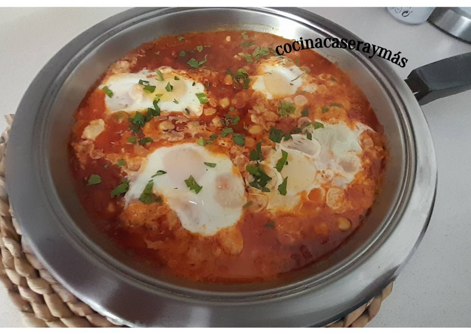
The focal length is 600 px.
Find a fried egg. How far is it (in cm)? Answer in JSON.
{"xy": [186, 200], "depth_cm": 43.2}
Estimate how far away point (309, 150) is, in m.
0.460
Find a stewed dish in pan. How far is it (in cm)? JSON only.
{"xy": [227, 156], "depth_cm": 45.3}
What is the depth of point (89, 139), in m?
0.453
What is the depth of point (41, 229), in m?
0.382
